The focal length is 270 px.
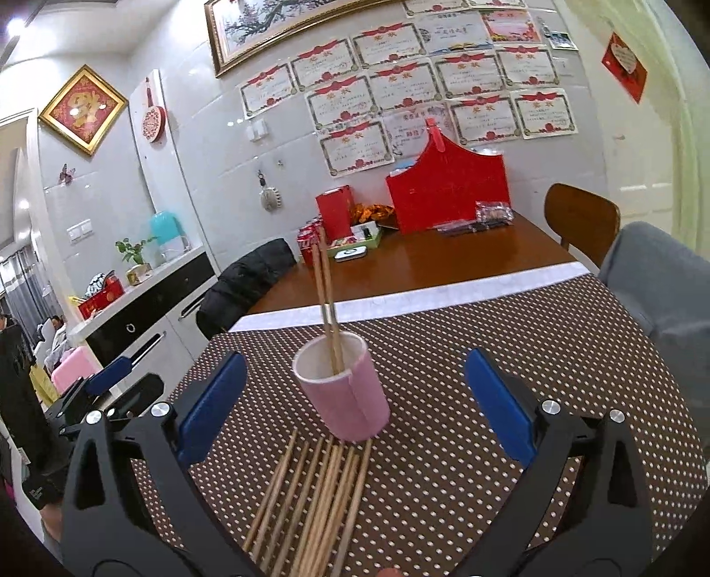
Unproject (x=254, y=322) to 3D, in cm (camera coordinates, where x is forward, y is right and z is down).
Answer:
(63.9, -25.2, 11.4)

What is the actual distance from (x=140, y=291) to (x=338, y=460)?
1175mm

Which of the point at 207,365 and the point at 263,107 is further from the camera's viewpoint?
the point at 263,107

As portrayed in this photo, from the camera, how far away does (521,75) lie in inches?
28.46

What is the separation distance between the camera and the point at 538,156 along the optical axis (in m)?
0.86

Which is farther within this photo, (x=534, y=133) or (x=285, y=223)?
(x=285, y=223)

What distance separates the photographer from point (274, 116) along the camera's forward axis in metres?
1.02

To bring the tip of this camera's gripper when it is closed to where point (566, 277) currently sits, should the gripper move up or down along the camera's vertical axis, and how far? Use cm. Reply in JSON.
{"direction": "up", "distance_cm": 3.4}

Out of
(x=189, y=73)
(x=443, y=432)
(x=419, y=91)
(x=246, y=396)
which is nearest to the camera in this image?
(x=443, y=432)

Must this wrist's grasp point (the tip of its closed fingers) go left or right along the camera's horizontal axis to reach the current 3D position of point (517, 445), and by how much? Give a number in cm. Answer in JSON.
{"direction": "right", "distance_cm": 4.9}

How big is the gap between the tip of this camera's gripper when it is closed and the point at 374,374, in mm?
157

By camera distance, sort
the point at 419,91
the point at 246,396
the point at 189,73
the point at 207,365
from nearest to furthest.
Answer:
1. the point at 246,396
2. the point at 207,365
3. the point at 419,91
4. the point at 189,73

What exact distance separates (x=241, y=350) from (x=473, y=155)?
85.3 centimetres

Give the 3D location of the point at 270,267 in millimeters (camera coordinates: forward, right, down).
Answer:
(936, -304, -29)

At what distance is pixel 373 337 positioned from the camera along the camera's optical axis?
0.46m

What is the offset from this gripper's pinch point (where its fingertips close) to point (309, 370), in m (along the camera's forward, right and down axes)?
(0.159, -0.053, 0.068)

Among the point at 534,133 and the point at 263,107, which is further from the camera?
the point at 263,107

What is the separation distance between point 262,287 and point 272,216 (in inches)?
19.17

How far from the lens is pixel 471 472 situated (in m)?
0.20

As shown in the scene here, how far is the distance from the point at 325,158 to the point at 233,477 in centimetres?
110.7

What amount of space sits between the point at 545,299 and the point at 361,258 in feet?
1.81

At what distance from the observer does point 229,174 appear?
46.93 inches

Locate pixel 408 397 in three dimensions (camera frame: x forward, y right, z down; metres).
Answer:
(0.319, 0.066, 0.154)

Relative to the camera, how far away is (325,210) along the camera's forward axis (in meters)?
1.01

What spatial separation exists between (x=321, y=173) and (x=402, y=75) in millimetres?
538

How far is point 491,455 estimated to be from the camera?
0.21m

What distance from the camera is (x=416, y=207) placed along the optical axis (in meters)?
0.89
